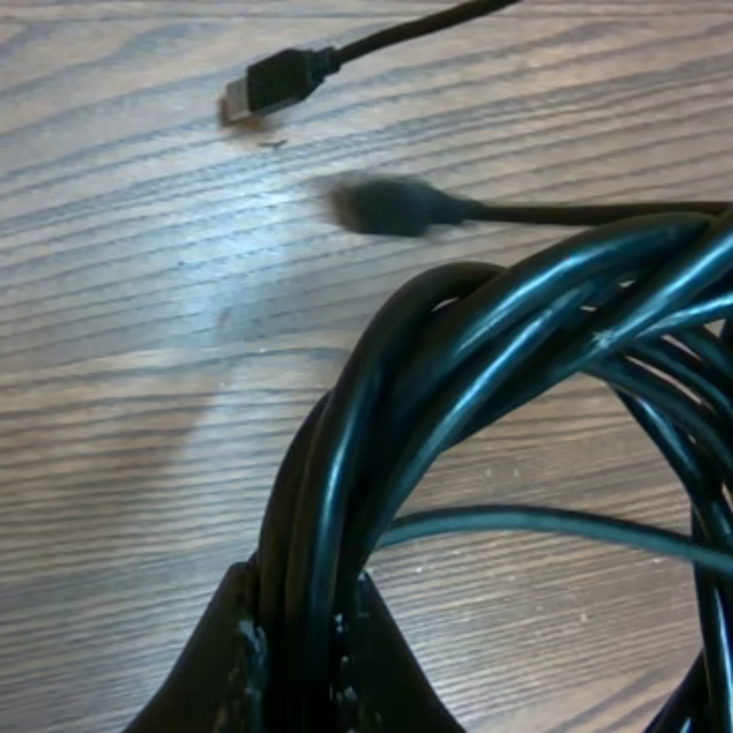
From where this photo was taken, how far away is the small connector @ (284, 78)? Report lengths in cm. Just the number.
25.0
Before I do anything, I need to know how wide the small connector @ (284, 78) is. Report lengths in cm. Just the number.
2.0
